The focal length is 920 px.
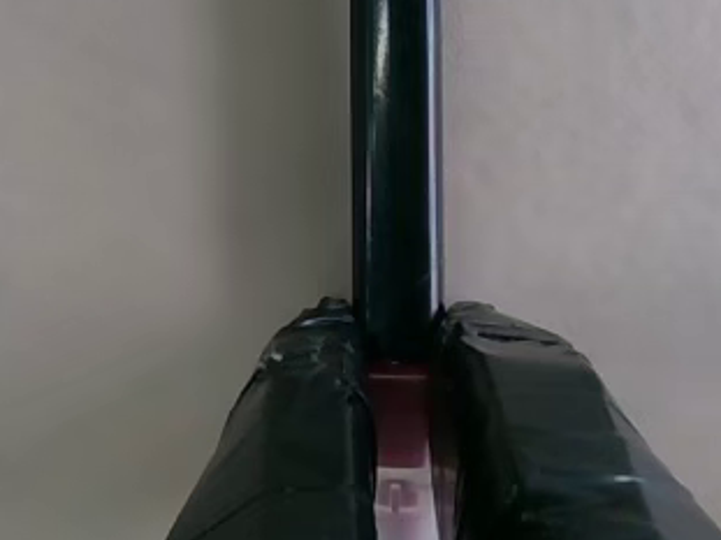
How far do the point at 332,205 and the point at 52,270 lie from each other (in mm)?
30

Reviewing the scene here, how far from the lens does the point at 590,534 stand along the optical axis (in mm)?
62

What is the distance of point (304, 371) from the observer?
0.078m

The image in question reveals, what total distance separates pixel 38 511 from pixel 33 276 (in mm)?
27

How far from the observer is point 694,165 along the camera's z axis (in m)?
0.105

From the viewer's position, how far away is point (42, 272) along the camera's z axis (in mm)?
94

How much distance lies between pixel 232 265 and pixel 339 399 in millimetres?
29

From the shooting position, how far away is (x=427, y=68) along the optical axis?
8.3 cm

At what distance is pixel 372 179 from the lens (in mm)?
84

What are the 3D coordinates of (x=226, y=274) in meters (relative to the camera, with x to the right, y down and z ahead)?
(-0.015, 0.000, 0.098)

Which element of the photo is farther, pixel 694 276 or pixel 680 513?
pixel 694 276

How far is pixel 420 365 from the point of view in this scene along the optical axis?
3.51 inches

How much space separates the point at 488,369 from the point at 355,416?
0.013 m

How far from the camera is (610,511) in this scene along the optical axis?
2.48 inches

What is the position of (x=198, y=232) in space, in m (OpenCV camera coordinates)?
(-0.017, -0.004, 0.096)

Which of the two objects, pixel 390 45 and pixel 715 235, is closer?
pixel 390 45

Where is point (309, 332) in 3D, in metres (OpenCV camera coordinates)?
(-0.005, 0.006, 0.083)

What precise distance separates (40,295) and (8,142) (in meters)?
0.016

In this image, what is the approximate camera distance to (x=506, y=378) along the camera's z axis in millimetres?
77

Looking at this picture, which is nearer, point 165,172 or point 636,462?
point 636,462
